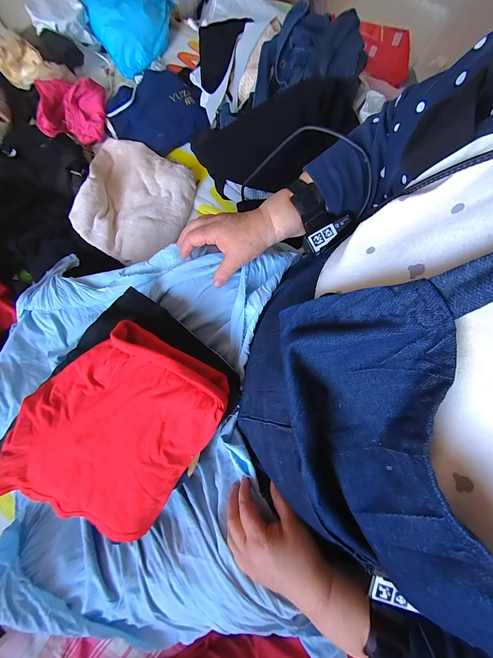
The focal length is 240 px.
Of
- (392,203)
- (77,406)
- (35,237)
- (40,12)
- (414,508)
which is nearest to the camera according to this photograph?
(414,508)

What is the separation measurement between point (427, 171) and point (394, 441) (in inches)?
7.62

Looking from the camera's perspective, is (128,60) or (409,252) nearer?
(409,252)

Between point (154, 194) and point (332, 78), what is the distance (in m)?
0.47

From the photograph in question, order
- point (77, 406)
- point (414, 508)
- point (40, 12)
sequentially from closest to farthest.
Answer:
point (414, 508)
point (77, 406)
point (40, 12)

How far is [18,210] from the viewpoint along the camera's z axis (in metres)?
0.57

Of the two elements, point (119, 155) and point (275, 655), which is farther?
point (119, 155)

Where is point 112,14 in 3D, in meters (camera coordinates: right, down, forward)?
(-0.379, -0.889, 0.686)

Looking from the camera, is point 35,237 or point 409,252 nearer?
point 409,252

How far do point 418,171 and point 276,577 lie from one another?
1.382ft

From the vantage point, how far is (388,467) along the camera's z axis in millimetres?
181

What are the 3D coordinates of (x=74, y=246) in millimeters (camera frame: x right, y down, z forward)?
(-411, -198, 580)

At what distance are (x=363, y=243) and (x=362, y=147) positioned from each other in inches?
6.95

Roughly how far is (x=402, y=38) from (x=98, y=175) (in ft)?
5.12

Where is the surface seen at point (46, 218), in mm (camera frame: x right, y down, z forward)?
(-468, -260, 569)

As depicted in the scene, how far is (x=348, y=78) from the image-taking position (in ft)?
1.69

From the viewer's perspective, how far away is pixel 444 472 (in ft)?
0.51

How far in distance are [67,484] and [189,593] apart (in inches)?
8.67

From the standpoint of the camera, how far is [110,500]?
0.33 metres

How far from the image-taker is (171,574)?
1.134 feet

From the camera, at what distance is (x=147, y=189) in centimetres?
62.6

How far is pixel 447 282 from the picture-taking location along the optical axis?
0.14m

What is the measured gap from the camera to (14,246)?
57.8 centimetres
